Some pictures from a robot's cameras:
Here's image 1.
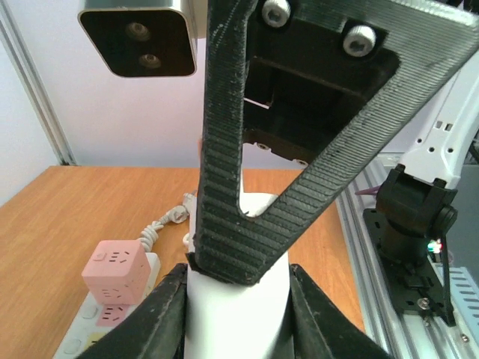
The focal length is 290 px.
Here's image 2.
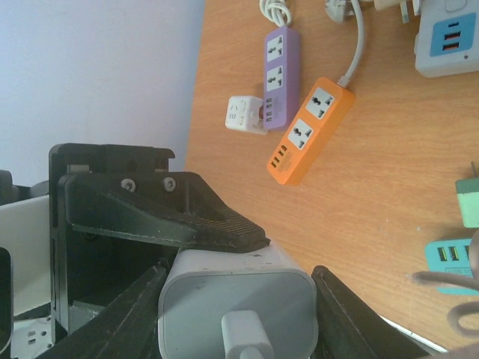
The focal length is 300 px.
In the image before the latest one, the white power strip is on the left.
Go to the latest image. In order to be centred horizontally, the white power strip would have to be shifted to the left.
